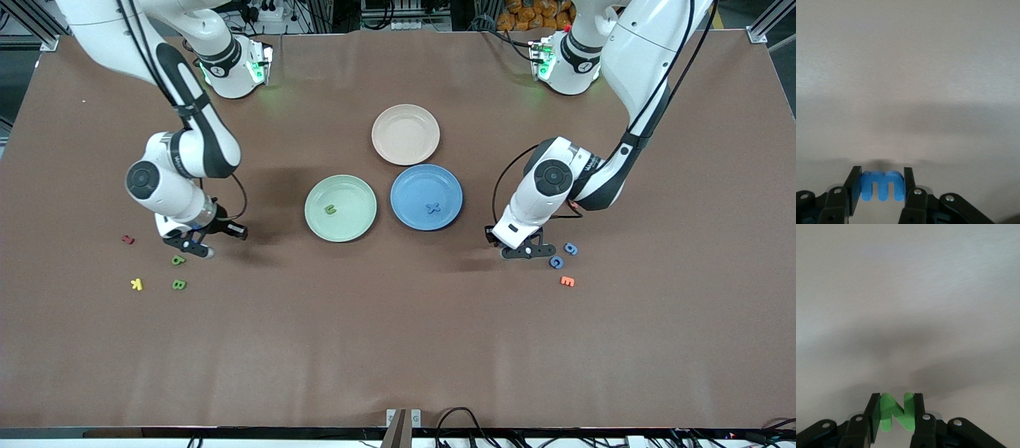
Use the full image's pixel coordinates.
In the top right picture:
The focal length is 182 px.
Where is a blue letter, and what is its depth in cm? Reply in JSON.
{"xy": [883, 185], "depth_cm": 14.9}
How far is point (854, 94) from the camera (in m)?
0.177
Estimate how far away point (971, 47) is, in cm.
17.6
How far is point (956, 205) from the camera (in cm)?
10.2
